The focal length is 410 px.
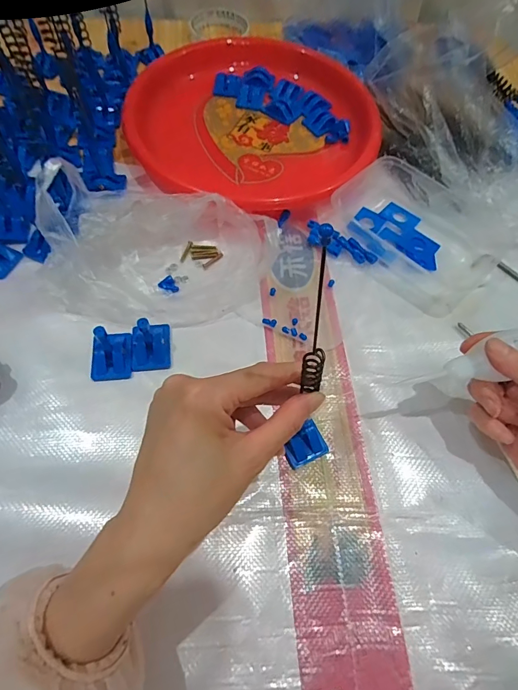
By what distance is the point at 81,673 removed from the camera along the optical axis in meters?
0.201

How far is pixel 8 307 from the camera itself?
393 millimetres

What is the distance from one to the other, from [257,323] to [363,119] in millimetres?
316

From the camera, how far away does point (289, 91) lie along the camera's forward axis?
54.9 cm

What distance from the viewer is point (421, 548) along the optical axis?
0.312 m

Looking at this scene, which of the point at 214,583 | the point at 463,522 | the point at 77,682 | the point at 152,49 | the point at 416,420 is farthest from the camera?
the point at 152,49

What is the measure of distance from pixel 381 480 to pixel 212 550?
14.4 cm

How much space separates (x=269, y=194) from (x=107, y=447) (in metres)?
0.326

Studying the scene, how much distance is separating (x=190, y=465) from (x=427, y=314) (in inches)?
11.69

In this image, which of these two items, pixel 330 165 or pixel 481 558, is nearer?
pixel 481 558

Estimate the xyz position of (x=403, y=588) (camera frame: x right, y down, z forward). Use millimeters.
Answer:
(106, 178, 297)

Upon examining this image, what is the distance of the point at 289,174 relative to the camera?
48.6 cm

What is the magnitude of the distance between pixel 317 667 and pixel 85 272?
1.149ft

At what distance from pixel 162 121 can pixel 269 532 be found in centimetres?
46.9

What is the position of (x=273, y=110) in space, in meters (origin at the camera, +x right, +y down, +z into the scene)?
(0.019, -0.308, 0.534)

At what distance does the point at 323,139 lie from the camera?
0.520 metres

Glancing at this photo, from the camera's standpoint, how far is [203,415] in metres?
0.214

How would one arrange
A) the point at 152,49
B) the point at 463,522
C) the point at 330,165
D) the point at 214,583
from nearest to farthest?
the point at 214,583 → the point at 463,522 → the point at 330,165 → the point at 152,49

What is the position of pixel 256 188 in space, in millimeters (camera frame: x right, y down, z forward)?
(-3, -184, 478)

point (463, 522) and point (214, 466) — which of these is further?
point (463, 522)

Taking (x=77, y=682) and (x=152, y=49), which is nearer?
(x=77, y=682)

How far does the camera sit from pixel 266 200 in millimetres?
473

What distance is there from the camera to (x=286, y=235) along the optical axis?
0.450m
